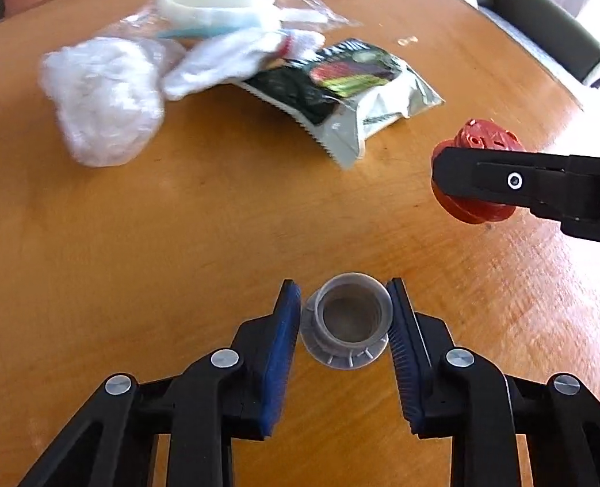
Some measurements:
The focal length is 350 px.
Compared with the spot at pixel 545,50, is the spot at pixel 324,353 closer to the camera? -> yes
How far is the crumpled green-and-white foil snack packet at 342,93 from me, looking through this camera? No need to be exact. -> 16 cm or so.
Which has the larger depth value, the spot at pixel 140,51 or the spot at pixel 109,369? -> The spot at pixel 140,51.
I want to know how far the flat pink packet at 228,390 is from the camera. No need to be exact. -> No flat pink packet in view, so I can't say.
